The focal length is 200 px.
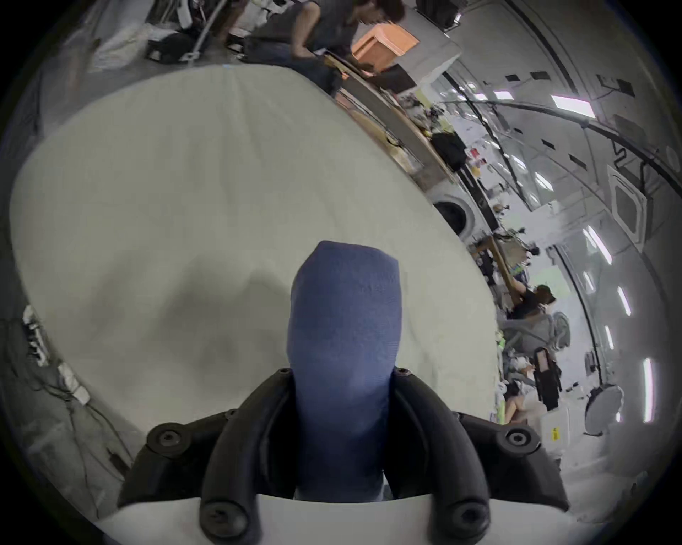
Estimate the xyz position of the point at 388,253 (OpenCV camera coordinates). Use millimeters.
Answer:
(109, -45, 454)

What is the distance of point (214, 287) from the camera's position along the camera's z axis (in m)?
0.198

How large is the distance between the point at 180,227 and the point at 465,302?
0.912m

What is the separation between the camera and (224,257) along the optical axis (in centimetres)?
21.6

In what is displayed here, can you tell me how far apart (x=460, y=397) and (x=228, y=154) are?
813 millimetres

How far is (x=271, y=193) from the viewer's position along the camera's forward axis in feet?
0.970

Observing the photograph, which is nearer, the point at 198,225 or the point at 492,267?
the point at 198,225

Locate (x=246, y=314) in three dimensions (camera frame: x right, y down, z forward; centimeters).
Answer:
(-10.8, 4.8, 21.2)

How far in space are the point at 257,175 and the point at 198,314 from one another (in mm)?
232

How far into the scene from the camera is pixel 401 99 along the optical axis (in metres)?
0.962

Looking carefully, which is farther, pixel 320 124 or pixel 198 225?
pixel 320 124

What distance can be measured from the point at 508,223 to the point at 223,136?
7.634 meters

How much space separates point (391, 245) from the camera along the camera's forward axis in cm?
47.6

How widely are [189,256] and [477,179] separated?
5.602ft

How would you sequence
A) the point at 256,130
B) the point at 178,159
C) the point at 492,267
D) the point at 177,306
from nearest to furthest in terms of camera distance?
1. the point at 177,306
2. the point at 178,159
3. the point at 256,130
4. the point at 492,267

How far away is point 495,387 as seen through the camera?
0.717 metres

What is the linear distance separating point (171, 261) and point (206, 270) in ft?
0.143

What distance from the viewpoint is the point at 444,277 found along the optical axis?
656 millimetres

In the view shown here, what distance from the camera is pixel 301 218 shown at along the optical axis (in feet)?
1.046

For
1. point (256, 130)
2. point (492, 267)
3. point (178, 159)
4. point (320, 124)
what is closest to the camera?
point (178, 159)

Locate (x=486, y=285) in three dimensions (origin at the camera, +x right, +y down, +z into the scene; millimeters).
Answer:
(1101, 92, 1275)

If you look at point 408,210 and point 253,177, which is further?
point 408,210

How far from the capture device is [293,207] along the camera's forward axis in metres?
0.317
